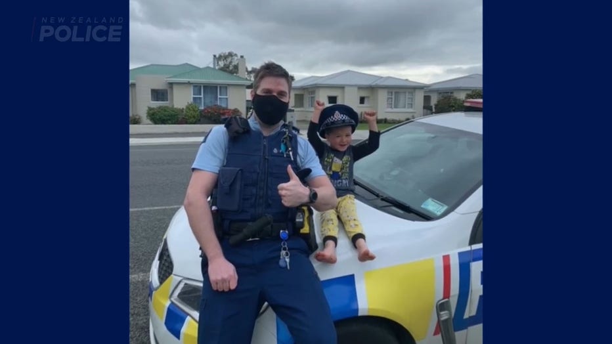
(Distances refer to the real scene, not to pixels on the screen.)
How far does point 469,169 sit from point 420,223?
0.63 meters

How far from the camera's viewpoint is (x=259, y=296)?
6.51ft

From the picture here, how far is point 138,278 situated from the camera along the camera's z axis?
156 inches

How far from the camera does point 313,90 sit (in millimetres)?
39719

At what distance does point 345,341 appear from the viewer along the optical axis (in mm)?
2080

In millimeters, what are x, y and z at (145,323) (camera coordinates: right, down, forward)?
(-1169, 1102, 3260)

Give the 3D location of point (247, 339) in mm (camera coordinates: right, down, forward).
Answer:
(-253, 730, 1948)

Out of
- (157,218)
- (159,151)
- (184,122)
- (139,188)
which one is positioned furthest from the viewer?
(184,122)

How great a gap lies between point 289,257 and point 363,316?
1.49 ft

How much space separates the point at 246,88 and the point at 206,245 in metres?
31.1

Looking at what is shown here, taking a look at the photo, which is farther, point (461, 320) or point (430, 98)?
point (430, 98)

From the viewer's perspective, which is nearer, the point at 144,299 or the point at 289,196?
the point at 289,196

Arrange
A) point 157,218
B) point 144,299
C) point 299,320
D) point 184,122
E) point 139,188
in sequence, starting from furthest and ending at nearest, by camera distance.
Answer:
point 184,122 → point 139,188 → point 157,218 → point 144,299 → point 299,320

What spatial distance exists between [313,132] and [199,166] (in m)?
1.08

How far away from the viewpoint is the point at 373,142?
311cm

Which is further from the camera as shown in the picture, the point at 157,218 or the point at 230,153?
the point at 157,218

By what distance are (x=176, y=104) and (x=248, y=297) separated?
98.1 ft

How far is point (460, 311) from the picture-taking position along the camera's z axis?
2277 millimetres

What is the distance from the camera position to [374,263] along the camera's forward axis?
2.16m

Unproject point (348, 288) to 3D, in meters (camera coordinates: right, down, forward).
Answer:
(0.20, 0.54, 2.09)

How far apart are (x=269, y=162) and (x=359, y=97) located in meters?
38.4

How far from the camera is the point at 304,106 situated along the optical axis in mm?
42156

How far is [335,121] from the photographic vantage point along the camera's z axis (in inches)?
112
